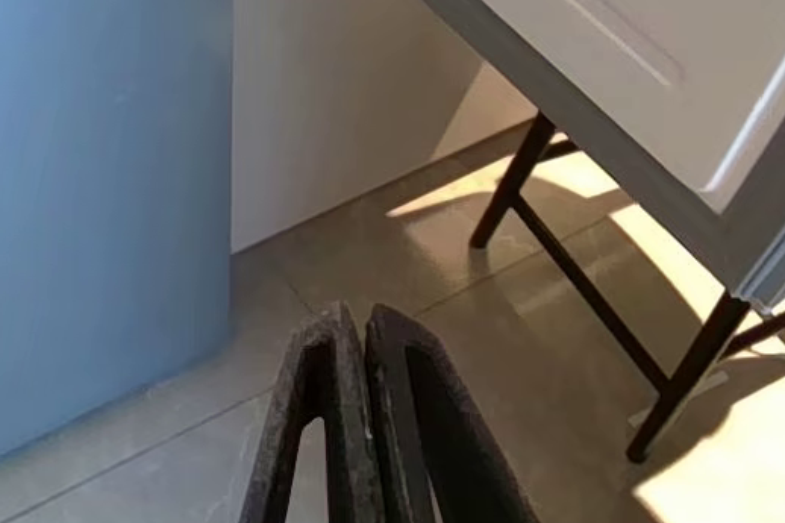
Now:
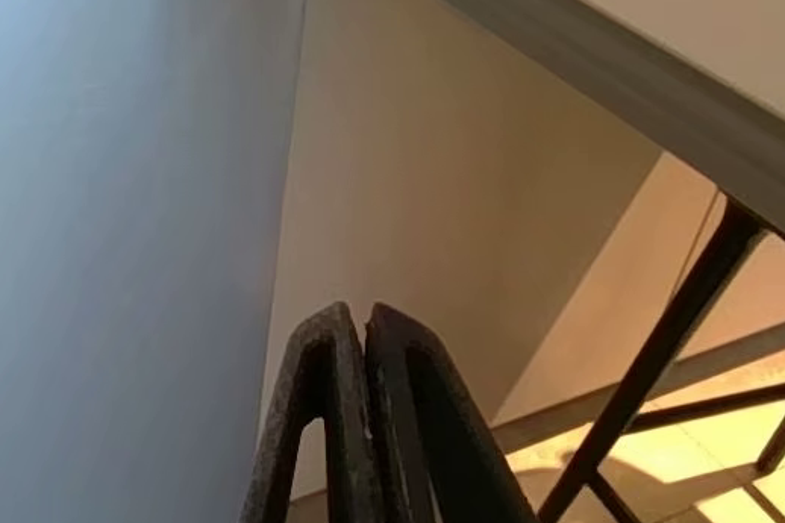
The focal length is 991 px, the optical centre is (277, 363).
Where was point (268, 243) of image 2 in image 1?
[225, 42]
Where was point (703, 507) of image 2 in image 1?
[616, 216]
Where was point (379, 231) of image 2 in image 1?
[318, 12]
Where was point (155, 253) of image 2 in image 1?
[137, 63]
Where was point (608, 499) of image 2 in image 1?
[529, 219]
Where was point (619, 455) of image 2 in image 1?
[544, 177]
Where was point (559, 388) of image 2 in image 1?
[494, 120]
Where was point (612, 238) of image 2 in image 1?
out of view
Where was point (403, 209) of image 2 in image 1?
out of view
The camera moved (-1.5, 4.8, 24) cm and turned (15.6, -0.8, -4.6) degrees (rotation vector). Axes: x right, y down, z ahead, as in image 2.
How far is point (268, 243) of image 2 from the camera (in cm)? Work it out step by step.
Match in image 1: (225, 42)
Lens distortion: small
Corrected for the turn = (225, 42) rotated by (-15.6, 0.8, 4.6) degrees = (255, 320)
Disparity in y = 320 - 243 = 77 px
Pixels from centre = 320 - 363 = -43 px
Depth = (focal length · move down - pixels from centre · move ahead) / disparity = (991 · 4.8 - (-43) · 24) / 77 = (4756.8 - (-1032)) / 77 = 5788.8 / 77 = 75.2 cm
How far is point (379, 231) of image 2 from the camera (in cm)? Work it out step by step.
Match in image 1: (318, 12)
Lens distortion: small
Corrected for the turn = (318, 12) rotated by (-15.6, 0.8, 4.6) degrees = (345, 300)
Disparity in y = 300 - 231 = 69 px
Pixels from centre = 300 - 363 = -63 px
Depth = (focal length · move down - pixels from centre · move ahead) / disparity = (991 · 4.8 - (-63) · 24) / 69 = (4756.8 - (-1512)) / 69 = 6268.8 / 69 = 90.9 cm
